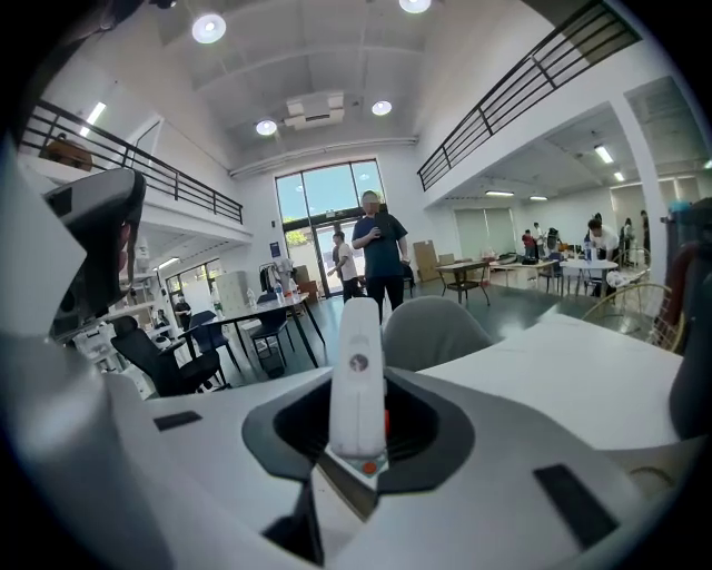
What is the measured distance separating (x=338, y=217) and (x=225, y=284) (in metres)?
3.874

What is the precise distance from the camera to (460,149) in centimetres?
279.2

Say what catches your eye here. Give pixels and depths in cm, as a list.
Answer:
- white remote control (358, 379): 7.4 cm

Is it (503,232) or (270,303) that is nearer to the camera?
(270,303)

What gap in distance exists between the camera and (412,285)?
3.586 m

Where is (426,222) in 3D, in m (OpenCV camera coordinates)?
(2.049, -1.983, 4.829)

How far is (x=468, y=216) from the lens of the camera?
4790 millimetres

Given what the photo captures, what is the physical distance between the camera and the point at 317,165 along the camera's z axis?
14.402 ft

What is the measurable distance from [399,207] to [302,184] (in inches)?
120.28

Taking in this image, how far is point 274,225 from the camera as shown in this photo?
4511mm

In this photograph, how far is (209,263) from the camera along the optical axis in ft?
14.615

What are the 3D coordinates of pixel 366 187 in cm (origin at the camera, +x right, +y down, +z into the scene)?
(18.8, -300.0, 469.1)

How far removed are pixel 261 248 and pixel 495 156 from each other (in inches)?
234.06

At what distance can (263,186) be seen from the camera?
14.172 ft

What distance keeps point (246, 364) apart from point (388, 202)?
506.3cm

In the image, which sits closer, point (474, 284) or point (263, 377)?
point (263, 377)

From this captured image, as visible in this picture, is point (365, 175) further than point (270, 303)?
Yes

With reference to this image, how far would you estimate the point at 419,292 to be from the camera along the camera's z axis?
3.777m
